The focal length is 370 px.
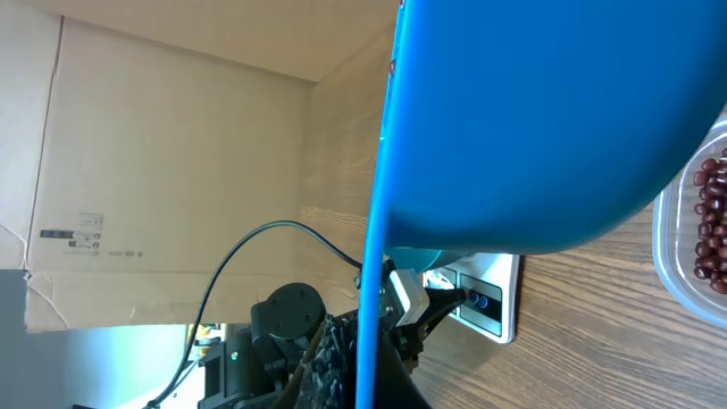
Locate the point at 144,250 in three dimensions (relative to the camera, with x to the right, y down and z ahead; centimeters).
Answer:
(-58.6, 13.0, 99.8)

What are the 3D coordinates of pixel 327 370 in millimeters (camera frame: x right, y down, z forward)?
(-6, 30, 65)

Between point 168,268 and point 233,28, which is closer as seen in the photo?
point 233,28

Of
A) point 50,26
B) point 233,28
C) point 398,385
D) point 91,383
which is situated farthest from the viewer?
point 91,383

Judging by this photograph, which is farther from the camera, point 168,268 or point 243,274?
point 243,274

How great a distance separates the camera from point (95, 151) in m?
0.934

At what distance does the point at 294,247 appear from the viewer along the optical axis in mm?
1187

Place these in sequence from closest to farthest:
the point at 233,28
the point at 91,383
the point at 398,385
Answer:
1. the point at 398,385
2. the point at 233,28
3. the point at 91,383

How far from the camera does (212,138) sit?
1057mm

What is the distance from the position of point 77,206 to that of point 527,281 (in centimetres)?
104.4

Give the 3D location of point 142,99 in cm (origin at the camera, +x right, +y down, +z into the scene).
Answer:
(-57.8, -27.5, 97.2)

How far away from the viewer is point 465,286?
438mm

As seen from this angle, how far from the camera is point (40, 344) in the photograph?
314.3 cm

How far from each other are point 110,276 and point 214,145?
0.441 metres

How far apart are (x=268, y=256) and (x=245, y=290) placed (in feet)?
0.401

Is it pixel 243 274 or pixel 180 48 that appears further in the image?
pixel 243 274

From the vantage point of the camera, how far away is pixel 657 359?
0.272 metres

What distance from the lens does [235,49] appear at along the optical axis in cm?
93.3

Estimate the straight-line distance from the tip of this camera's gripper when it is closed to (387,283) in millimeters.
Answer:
261

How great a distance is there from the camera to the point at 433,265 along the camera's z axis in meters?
0.371

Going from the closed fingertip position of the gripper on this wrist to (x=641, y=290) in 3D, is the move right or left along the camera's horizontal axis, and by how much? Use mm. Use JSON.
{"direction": "right", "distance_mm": 220}

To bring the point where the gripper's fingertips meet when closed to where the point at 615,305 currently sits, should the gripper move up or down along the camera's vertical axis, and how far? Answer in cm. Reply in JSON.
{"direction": "down", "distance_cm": 5.0}

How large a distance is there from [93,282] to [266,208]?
0.485 m

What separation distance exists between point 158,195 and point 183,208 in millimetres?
71

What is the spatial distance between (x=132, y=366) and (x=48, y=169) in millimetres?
3338

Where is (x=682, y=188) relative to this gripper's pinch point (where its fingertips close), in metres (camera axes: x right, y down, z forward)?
(0.189, -0.043, 0.119)

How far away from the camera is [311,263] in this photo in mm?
1027
